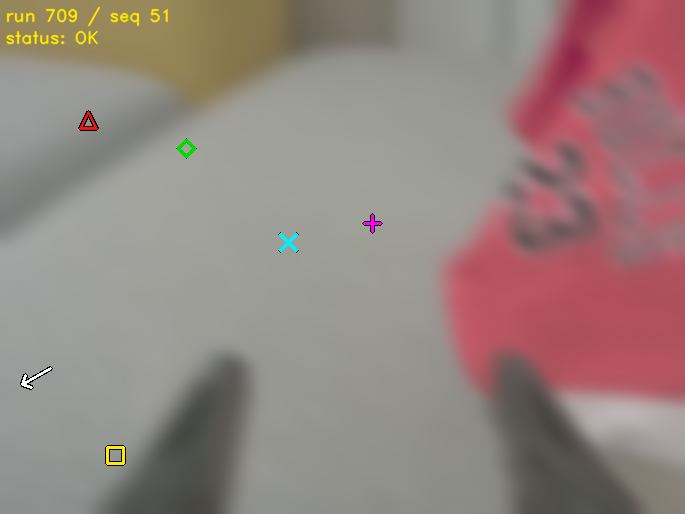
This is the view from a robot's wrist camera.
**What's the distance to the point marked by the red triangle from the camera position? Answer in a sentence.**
The point marked by the red triangle sits 89 centimetres from the camera.

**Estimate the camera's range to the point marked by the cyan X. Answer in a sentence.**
The range from the camera to the point marked by the cyan X is 53 centimetres.

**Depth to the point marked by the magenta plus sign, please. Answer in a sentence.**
The camera sees the point marked by the magenta plus sign at a depth of 57 centimetres.

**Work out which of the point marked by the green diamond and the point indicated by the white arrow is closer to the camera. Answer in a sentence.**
Looking at the point marked by the green diamond and the point indicated by the white arrow, the camera sits closer to the point indicated by the white arrow.

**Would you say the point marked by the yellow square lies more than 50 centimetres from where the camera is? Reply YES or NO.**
NO

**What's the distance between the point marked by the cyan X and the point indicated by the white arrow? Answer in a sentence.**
The point indicated by the white arrow lies at a distance from the point marked by the cyan X of about 23 centimetres.

